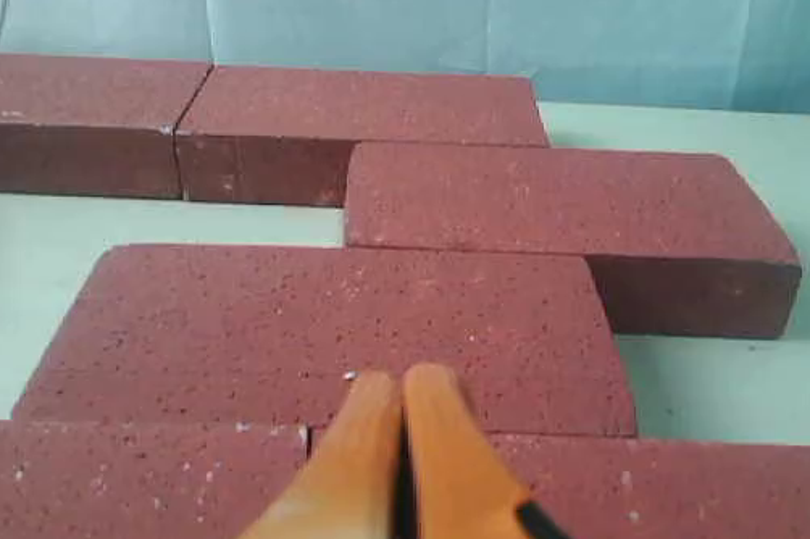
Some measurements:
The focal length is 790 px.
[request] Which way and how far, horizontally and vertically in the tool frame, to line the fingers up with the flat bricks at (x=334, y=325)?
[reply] Left: 3.1 centimeters, down: 9.3 centimeters.
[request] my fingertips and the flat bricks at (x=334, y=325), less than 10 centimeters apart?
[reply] No.
